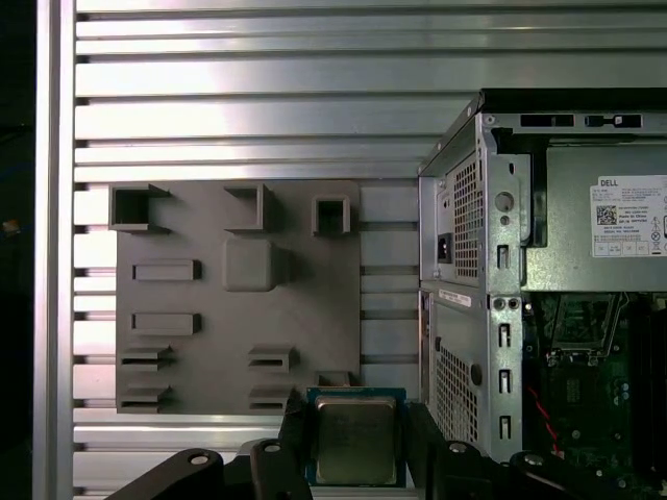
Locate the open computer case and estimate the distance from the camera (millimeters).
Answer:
(469,240), 272 millimeters

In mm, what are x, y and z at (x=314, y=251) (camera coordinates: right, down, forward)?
(-18, -3, 368)

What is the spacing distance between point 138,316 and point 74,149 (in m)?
0.169

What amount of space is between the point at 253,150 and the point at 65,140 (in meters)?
0.177

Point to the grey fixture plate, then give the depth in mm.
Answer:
[207,313], 367 mm

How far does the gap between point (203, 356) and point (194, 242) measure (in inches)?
4.04

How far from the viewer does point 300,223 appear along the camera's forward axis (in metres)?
0.369

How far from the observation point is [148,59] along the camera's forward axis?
15.02 inches

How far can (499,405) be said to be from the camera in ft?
0.644

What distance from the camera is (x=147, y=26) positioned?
382mm

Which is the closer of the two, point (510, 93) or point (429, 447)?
point (429, 447)

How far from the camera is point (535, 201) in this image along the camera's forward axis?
0.663ft

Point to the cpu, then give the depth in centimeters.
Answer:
(354, 440), 14.9 centimeters

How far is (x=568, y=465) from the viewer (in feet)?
0.336

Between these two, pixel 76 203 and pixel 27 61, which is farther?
pixel 27 61

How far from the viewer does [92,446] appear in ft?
1.225

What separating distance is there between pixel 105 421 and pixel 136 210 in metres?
0.195

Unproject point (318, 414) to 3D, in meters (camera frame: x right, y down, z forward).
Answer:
(-0.006, 0.058, 0.150)

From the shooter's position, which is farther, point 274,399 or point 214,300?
point 214,300

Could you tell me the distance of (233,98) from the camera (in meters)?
0.379
